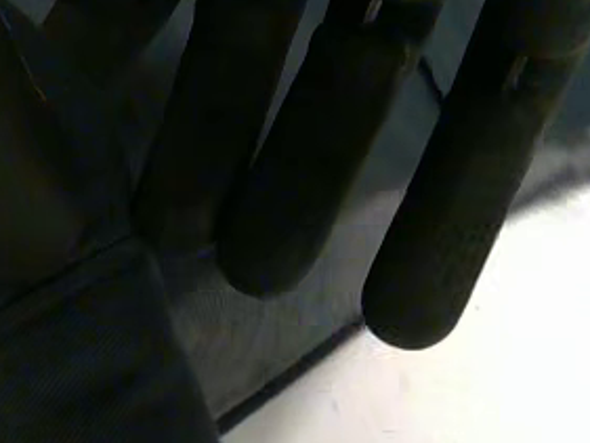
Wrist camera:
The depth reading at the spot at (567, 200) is 0.285m.
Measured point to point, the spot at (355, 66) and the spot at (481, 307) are 0.123m apart.
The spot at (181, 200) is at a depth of 0.126m.
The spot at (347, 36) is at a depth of 0.130m.
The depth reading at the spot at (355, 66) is 0.130m.
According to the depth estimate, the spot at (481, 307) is 0.236m from the camera.
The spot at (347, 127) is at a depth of 0.130m.
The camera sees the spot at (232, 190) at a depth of 0.130m.
